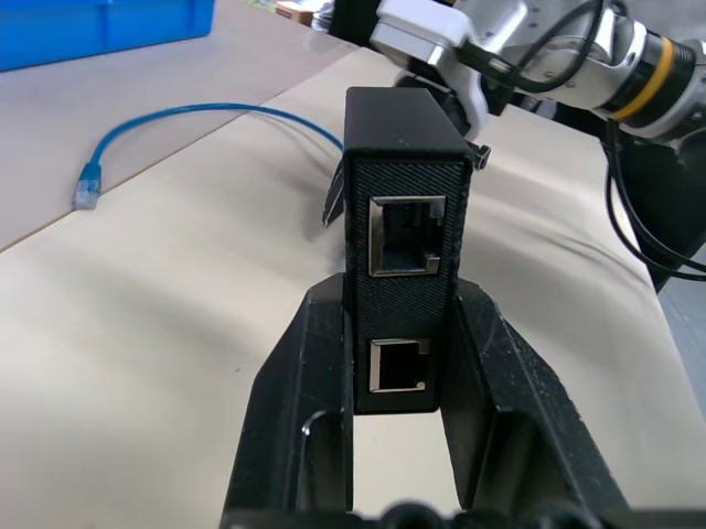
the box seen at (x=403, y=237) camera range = 7 cm.
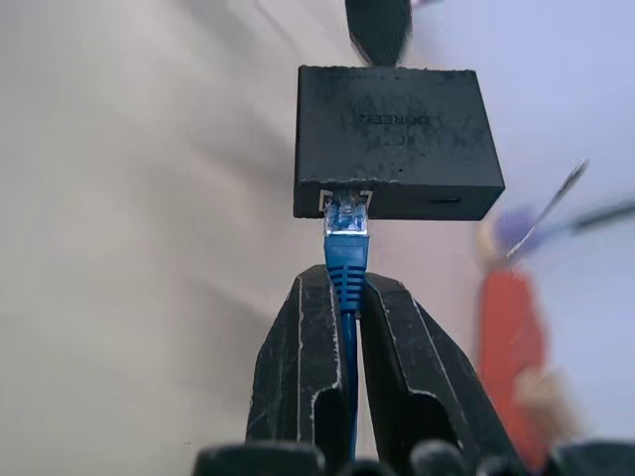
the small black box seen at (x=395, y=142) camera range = 11 cm.
